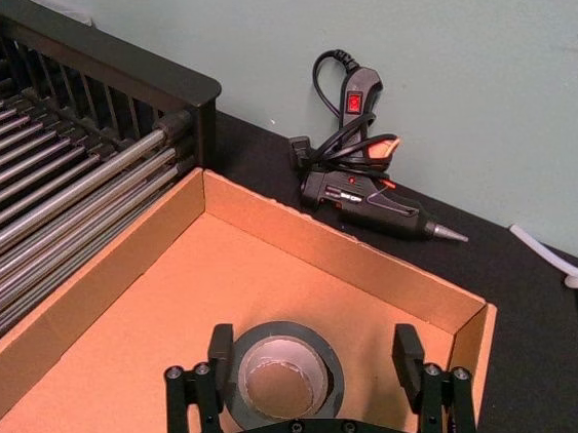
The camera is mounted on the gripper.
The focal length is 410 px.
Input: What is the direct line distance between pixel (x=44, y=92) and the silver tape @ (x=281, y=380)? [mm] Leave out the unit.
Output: 298
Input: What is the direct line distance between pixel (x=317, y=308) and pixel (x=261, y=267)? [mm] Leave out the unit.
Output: 47
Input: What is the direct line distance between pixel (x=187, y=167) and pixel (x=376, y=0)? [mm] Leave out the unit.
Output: 162
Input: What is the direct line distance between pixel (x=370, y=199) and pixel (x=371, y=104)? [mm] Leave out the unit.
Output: 67
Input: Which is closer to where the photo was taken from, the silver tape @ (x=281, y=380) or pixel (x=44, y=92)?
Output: silver tape @ (x=281, y=380)
